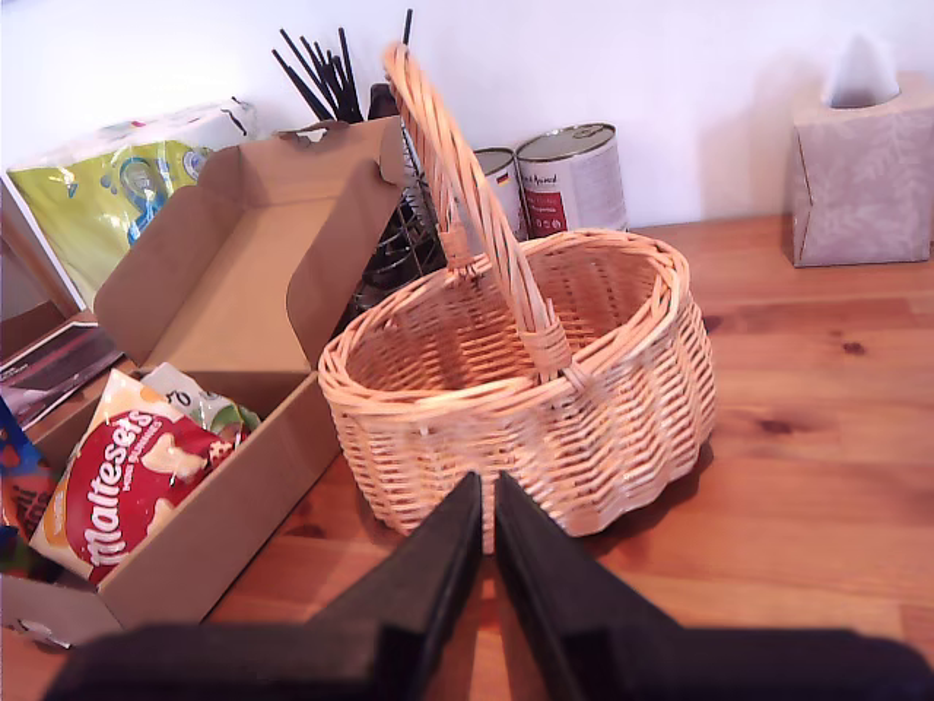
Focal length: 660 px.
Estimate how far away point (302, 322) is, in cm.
46.7
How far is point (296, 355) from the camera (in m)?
0.494
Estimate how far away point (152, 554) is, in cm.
33.7
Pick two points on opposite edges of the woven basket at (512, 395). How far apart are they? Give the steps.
Actual size ~ 19.7 cm
Edges: (399, 290), (711, 358)
Apparent size = sqrt((711 - 399)**2 + (358 - 290)**2) = 319 px
